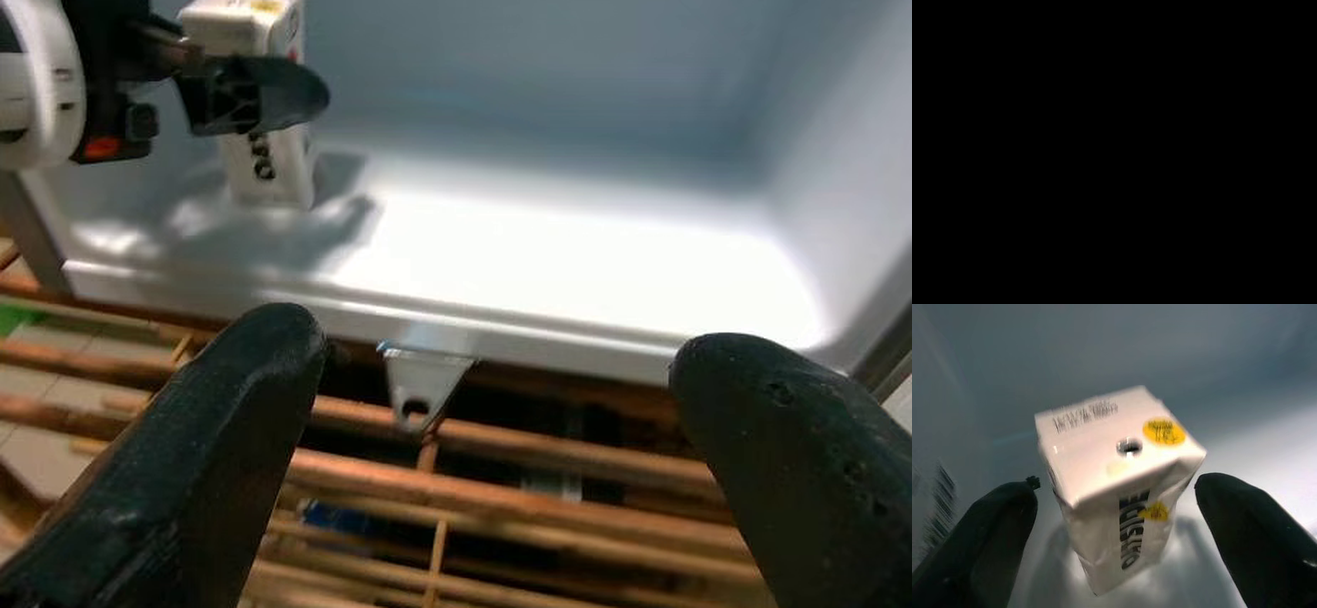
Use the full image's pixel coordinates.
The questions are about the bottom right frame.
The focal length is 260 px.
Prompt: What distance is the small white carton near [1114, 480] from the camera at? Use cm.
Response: 7.3 centimetres

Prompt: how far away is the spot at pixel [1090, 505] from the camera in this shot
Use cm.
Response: 7.3 centimetres

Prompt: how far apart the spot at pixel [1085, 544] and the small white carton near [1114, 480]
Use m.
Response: 0.031 metres

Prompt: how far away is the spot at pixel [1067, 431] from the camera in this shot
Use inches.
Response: 3.5 inches

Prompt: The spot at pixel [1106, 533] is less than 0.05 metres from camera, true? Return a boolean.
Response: false

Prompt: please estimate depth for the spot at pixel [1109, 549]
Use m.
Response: 0.099 metres

